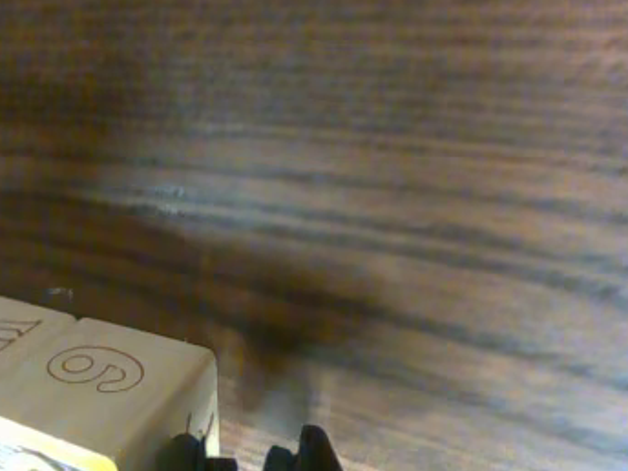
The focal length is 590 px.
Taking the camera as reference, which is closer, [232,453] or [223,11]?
[223,11]

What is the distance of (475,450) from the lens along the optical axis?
9.5 centimetres

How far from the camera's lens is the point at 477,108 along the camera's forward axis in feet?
0.25

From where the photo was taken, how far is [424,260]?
8.6 centimetres

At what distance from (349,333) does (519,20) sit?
4.8 centimetres

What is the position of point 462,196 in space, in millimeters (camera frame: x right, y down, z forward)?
(19, -5, 82)

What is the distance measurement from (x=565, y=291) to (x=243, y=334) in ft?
0.16

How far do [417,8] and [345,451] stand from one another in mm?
70

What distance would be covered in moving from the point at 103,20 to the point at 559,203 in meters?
0.07

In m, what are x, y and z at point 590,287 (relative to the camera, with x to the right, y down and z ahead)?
(0.034, 0.007, 0.081)

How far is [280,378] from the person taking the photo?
0.333ft

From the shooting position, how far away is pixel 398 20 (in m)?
0.08

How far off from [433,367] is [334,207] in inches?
1.11

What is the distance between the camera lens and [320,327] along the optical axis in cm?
9.5

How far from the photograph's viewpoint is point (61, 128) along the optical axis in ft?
0.32

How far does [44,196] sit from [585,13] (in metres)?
0.09

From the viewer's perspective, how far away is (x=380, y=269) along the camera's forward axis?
0.09 m

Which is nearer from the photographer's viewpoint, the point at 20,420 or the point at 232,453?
the point at 20,420

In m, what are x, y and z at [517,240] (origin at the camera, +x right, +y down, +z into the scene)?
(0.026, 0.001, 0.082)

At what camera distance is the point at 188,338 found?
0.10m
